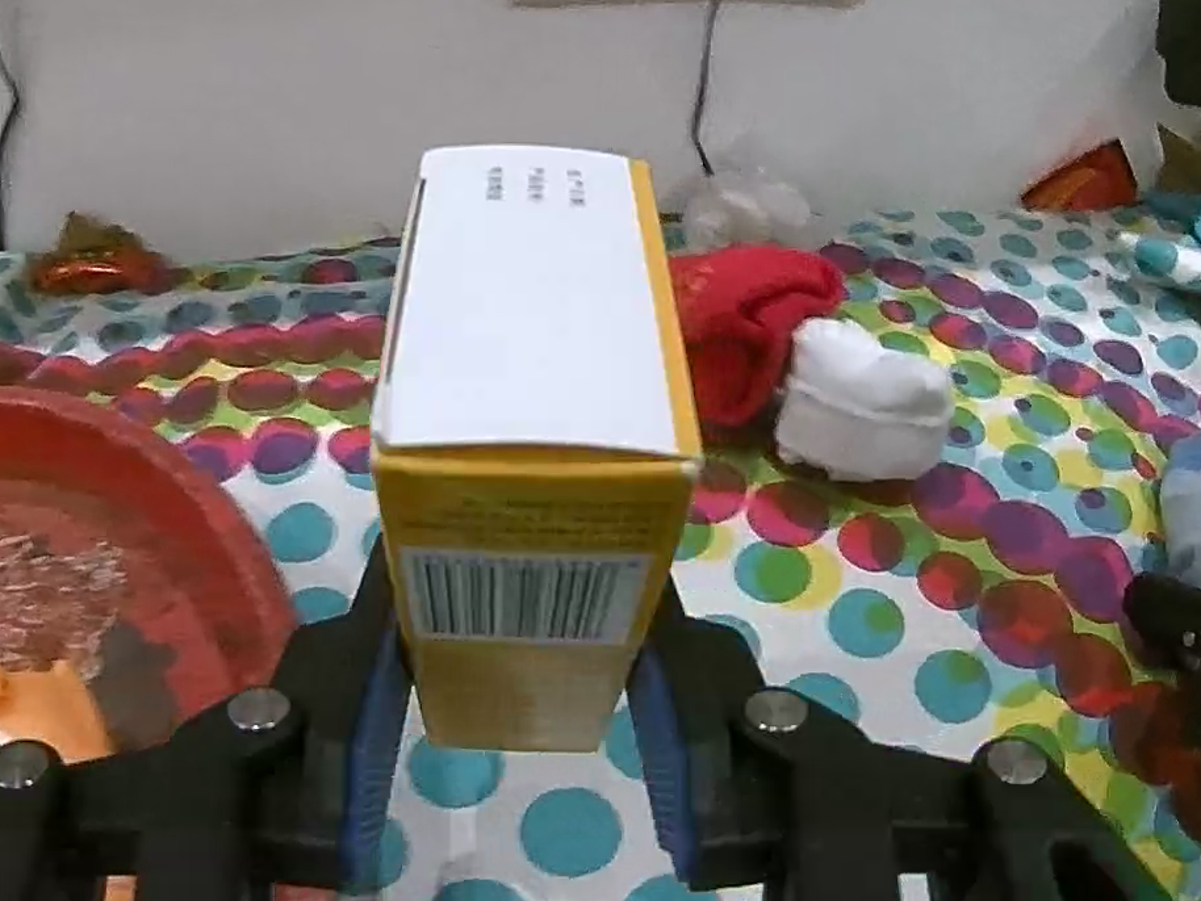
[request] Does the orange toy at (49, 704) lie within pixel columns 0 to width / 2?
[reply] yes
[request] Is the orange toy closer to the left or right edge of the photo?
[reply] left
